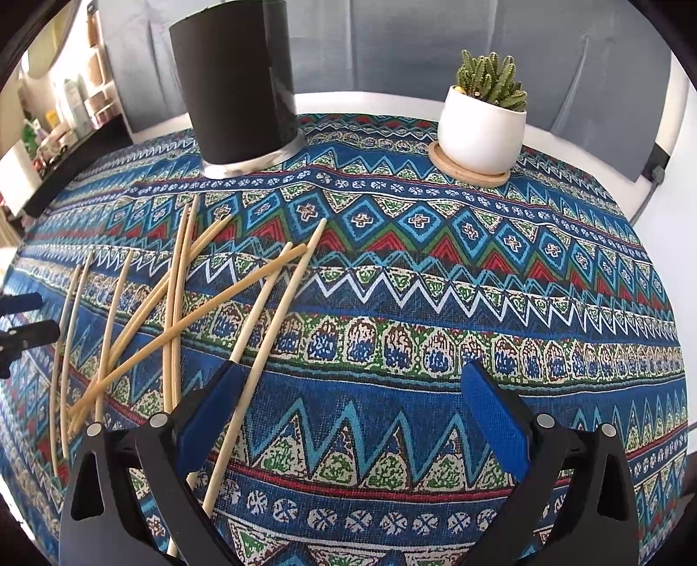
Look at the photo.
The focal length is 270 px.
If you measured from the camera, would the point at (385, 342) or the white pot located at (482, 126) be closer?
The point at (385, 342)
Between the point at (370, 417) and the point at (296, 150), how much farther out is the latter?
Approximately 12.9 centimetres
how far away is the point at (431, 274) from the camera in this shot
Approximately 14.6 centimetres
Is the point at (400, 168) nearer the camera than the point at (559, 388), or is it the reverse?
The point at (559, 388)
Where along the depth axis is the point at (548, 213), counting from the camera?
Approximately 18.0 centimetres
